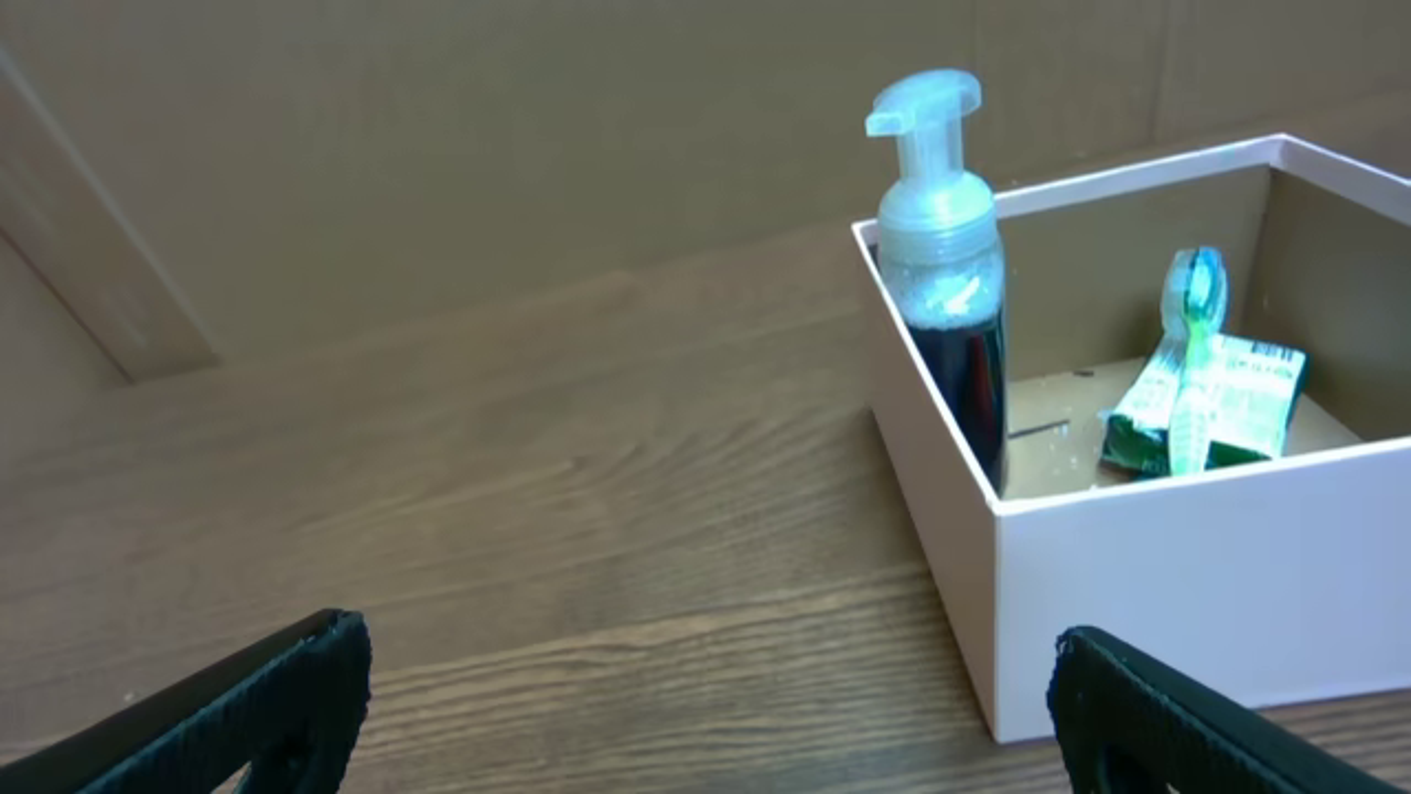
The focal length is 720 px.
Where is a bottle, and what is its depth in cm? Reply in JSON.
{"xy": [938, 230], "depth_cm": 25.2}
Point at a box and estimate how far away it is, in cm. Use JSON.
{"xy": [1237, 565], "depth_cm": 17.7}
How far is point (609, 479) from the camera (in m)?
0.38
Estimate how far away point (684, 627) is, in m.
0.29
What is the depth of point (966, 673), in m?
0.24
